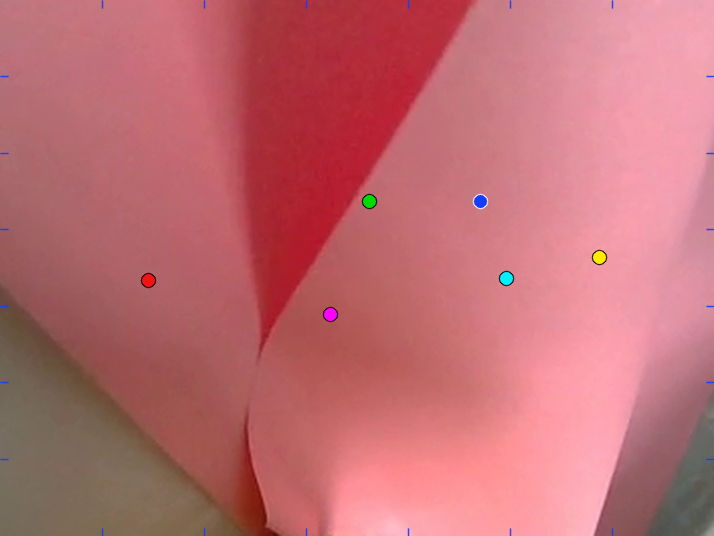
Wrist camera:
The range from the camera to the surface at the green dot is 8 cm.
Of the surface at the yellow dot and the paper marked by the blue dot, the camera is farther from the surface at the yellow dot.
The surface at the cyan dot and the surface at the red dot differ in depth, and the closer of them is the surface at the red dot.
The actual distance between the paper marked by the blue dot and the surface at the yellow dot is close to 3 cm.
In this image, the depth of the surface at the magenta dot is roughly 8 cm.
